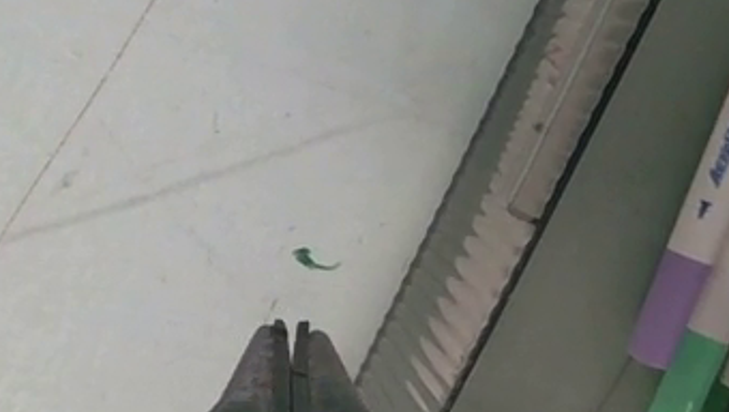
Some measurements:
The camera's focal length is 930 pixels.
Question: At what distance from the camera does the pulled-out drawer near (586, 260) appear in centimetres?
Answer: Around 25.5 cm.

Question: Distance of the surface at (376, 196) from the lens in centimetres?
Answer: Around 23.9 cm.

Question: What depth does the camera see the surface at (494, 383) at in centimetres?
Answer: Around 25.9 cm.

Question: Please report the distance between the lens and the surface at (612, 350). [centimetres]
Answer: Around 26.2 cm.

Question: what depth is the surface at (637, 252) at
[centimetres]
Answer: Around 25.7 cm.

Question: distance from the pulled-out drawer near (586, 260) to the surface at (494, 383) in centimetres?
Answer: Around 4.2 cm.

